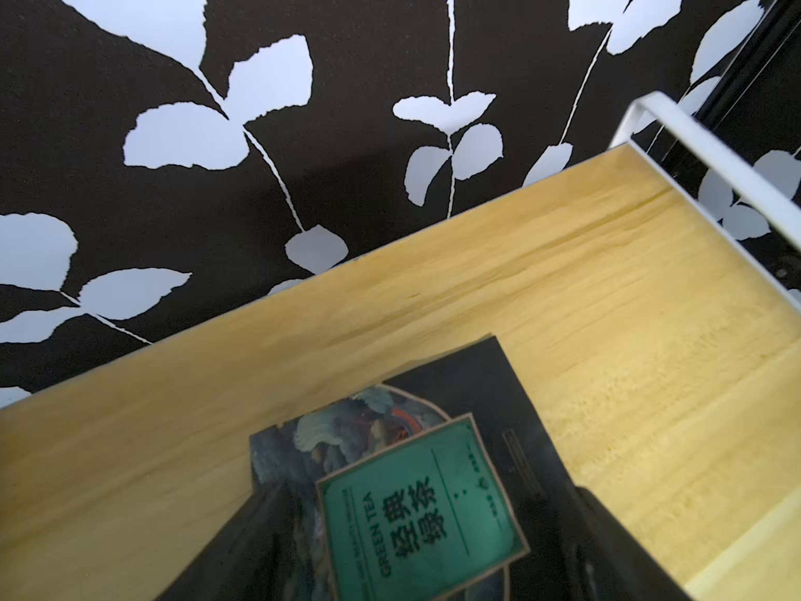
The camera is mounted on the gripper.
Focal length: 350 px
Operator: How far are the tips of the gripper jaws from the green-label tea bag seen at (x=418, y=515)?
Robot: 6 mm.
